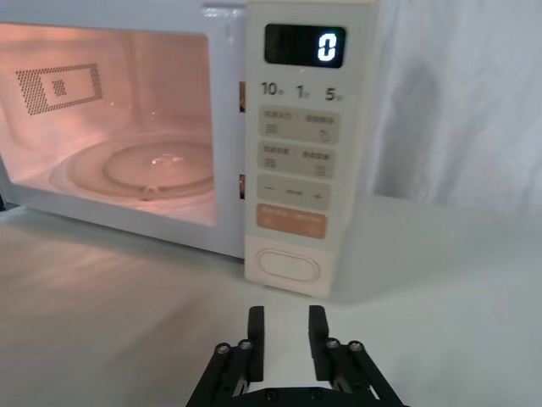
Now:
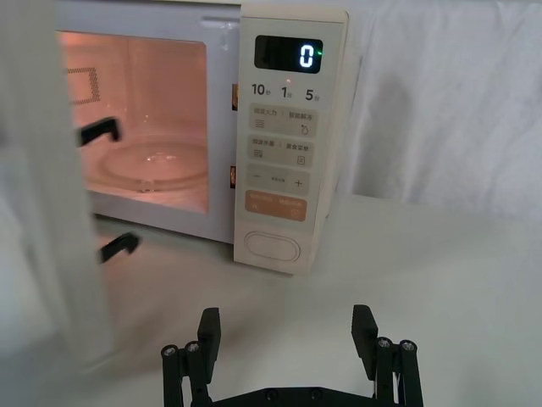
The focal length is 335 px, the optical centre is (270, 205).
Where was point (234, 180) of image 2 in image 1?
[243, 189]
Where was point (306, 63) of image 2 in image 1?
[326, 56]
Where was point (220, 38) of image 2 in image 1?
[224, 28]
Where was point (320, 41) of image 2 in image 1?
[343, 29]
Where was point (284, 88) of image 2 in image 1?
[300, 87]
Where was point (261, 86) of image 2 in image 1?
[272, 85]
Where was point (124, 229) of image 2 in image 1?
[127, 241]
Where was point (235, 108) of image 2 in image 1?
[243, 110]
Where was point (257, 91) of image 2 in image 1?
[267, 91]
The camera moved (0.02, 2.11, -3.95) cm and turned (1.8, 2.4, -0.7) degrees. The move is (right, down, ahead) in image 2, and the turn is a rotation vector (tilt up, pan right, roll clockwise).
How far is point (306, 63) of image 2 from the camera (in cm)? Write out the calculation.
In image 1: (326, 56)
Lens distortion: small
Corrected for the turn = (326, 56) rotated by (-1.8, -2.4, 0.7) degrees = (313, 70)
Shift in x = 313 - 306 = 7 px, too small to triangulate
Depth by eye ≈ 25.5 cm
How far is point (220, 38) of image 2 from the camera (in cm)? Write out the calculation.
In image 1: (224, 28)
Lens distortion: small
Corrected for the turn = (224, 28) rotated by (-1.8, -2.4, 0.7) degrees = (213, 40)
Shift in x = 213 - 220 = -7 px, too small to triangulate
Depth by eye ≈ 26.4 cm
